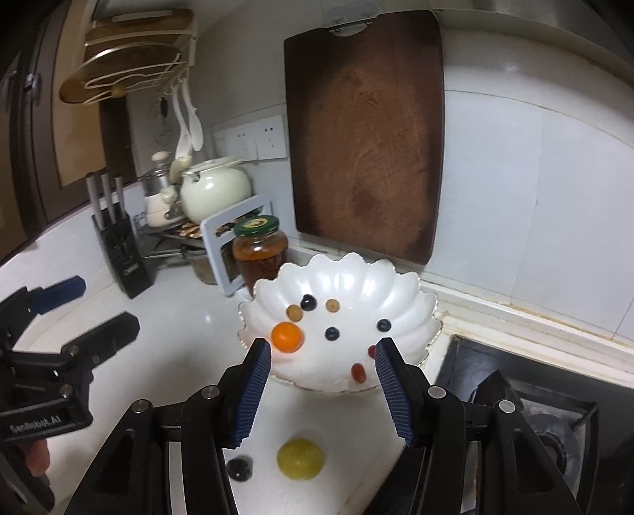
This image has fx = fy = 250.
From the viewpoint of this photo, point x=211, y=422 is 5.9 centimetres away.
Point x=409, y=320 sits 35.9 centimetres from the camera.
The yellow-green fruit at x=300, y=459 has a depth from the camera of 17.9 centimetres.
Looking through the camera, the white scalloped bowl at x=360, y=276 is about 44.4 centimetres away.
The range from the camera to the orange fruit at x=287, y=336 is 33.0 centimetres.
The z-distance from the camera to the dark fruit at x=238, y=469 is 18.1 centimetres.
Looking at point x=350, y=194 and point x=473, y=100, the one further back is point x=350, y=194.
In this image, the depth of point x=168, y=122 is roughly 52.7 centimetres.
